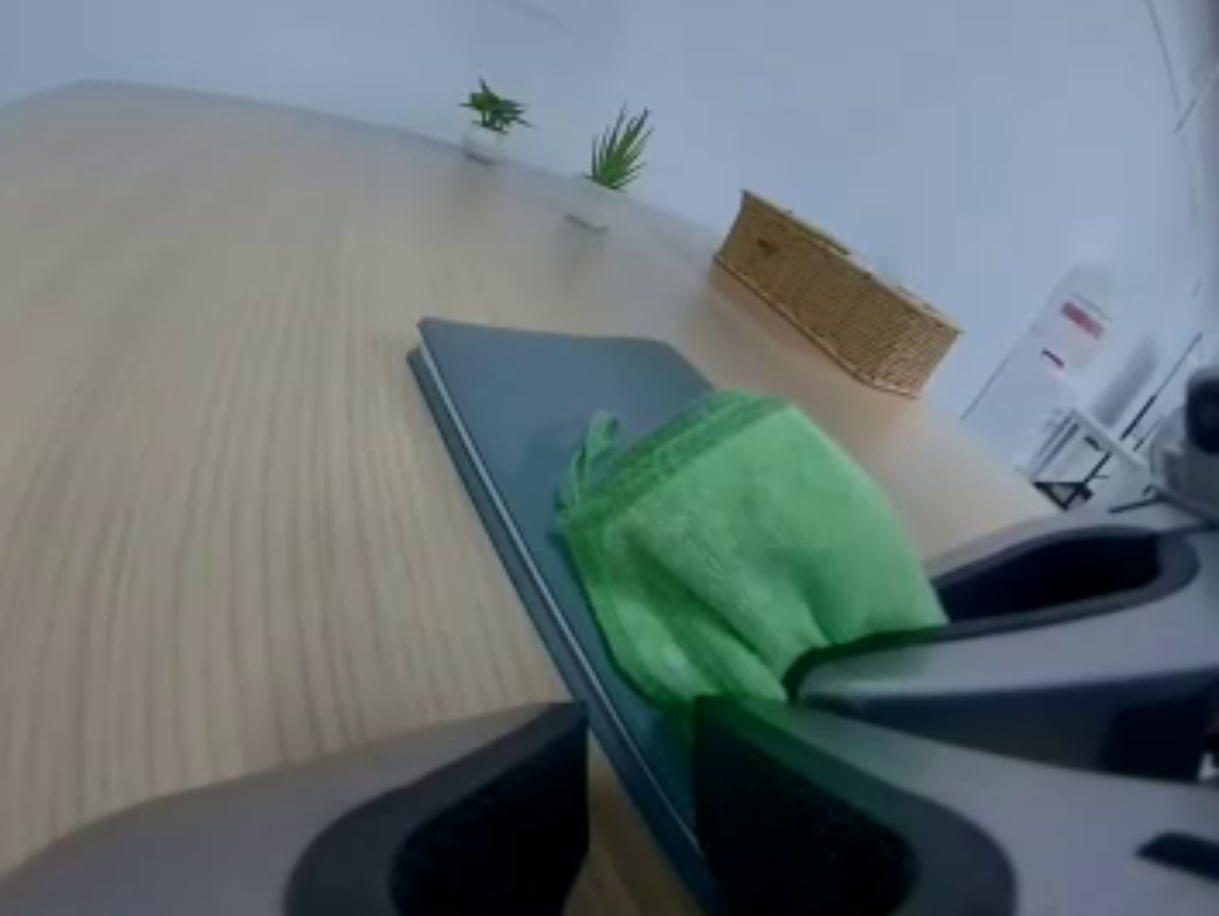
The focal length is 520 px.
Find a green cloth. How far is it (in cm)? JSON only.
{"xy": [731, 545], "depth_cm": 10.4}
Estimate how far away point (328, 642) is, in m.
0.11
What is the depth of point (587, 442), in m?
0.19
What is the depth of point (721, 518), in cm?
10.5
